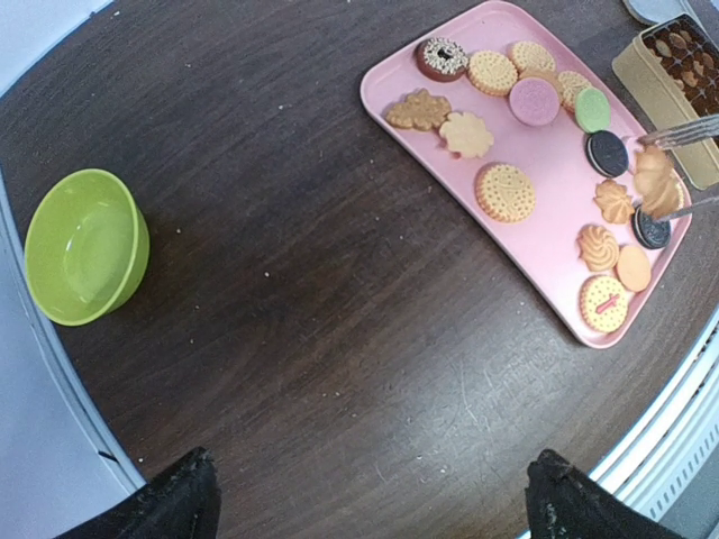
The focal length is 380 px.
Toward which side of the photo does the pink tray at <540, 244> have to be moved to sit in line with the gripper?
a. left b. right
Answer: a
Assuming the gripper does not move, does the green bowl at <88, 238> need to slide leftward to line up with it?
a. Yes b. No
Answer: b
